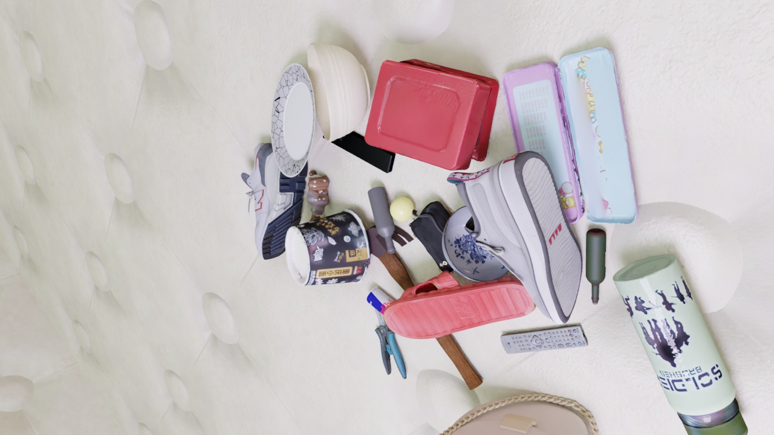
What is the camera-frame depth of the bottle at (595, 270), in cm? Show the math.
Edges: (595, 227), (595, 304)
Physical size parallel to the image plane: about 10.1 cm
Size in pixels = 304 - 227 = 77 px
Focal length: about 550 px
Distance from the camera = focal length * physical size / size in pixels = 550 * 10.1 / 77 = 72.1 cm
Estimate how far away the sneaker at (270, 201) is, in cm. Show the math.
Edges: (273, 151), (257, 249)
Physical size parallel to the image plane: about 19.4 cm
Size in pixels = sqrt((273 - 257)^2 + (249 - 151)^2) = 99 px
Distance from the camera = focal length * physical size / size in pixels = 550 * 19.4 / 99 = 107.8 cm
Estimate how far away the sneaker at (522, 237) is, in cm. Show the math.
Edges: (493, 165), (565, 323)
Physical size parallel to the image plane: about 22.9 cm
Size in pixels = sqrt((565 - 493)^2 + (323 - 165)^2) = 174 px
Distance from the camera = focal length * physical size / size in pixels = 550 * 22.9 / 174 = 72.4 cm
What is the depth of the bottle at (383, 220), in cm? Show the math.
Edges: (375, 186), (392, 254)
Physical size parallel to the image plane: about 11.4 cm
Size in pixels = sqrt((392 - 375)^2 + (254 - 186)^2) = 70 px
Distance from the camera = focal length * physical size / size in pixels = 550 * 11.4 / 70 = 89.6 cm
